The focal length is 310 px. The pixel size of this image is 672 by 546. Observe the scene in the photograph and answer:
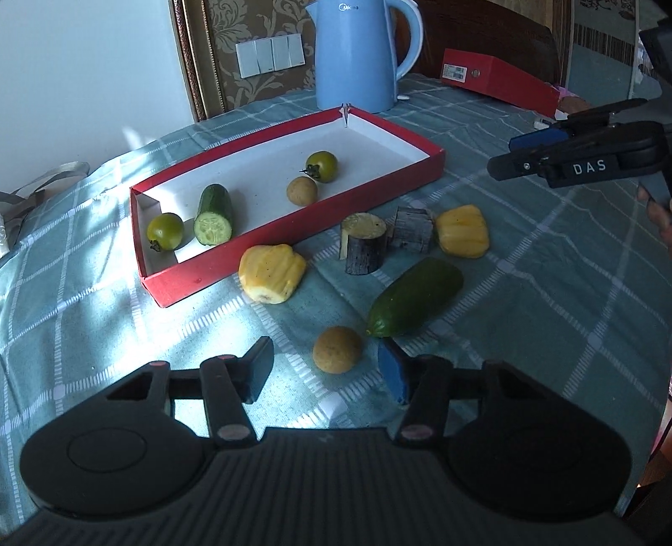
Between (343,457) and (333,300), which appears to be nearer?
(343,457)

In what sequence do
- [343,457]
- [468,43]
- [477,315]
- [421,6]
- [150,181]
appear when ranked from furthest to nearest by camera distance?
1. [468,43]
2. [421,6]
3. [150,181]
4. [477,315]
5. [343,457]

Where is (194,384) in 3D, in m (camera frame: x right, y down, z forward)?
(-0.042, 0.037, 0.088)

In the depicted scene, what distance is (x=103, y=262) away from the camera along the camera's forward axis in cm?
26.7

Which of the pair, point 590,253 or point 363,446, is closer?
point 363,446

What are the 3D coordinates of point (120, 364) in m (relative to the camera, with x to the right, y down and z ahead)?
(-0.150, 0.072, 0.185)

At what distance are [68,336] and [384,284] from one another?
274 mm

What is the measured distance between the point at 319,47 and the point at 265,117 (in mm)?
166

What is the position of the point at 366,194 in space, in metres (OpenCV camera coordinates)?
(0.035, -0.064, 0.268)

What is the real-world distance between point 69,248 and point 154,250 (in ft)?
0.551

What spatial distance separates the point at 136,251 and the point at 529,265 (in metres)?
0.327

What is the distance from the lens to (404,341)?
18.9 cm

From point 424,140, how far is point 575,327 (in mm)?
246

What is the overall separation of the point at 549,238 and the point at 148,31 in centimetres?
78.4

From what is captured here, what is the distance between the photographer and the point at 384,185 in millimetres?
275

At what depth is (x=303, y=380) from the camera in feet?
0.582

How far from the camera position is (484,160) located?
363 millimetres

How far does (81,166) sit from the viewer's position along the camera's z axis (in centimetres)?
42.5

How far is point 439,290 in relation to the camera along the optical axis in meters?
0.189

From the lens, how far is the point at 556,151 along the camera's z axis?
137 mm

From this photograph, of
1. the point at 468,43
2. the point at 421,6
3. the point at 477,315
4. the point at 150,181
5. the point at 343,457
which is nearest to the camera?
the point at 343,457

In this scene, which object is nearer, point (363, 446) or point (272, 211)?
point (363, 446)

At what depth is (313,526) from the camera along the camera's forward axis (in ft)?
0.120
